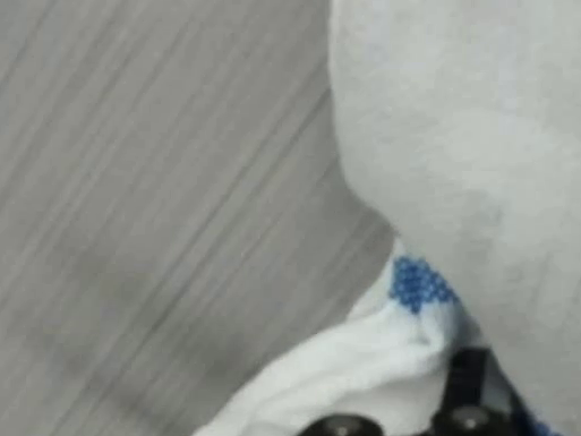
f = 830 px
1. Check whether pixel (198, 79) lies at a greater depth than pixel (567, 253). (Y/N)
Y
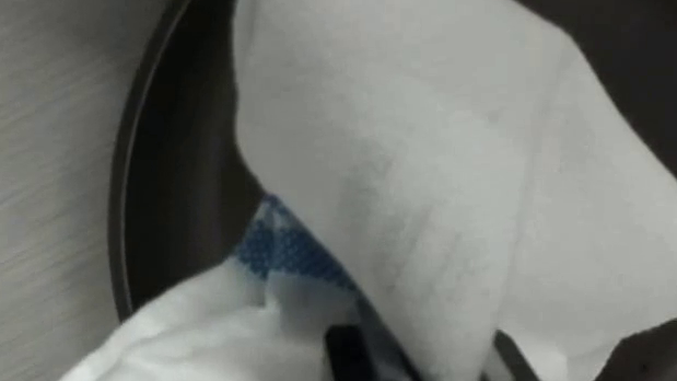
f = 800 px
2. Check whether pixel (60, 263) lies at a greater depth than pixel (336, 142). (Y/N)
Y
